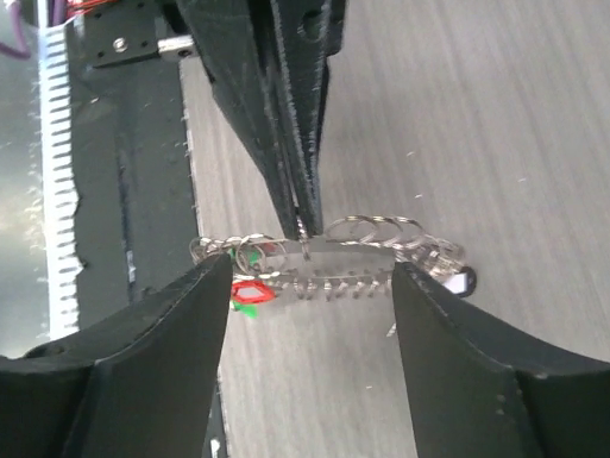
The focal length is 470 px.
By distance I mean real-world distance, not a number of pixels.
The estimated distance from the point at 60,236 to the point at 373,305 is 0.257 m.
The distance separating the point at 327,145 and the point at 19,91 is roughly 0.281 m.
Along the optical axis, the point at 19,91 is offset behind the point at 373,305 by 0.073 m.
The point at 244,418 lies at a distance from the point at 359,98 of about 0.258 m.
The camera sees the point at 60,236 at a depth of 0.381 m.
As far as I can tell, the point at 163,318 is 0.094 m from the camera.
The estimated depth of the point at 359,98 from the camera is 0.370 m.
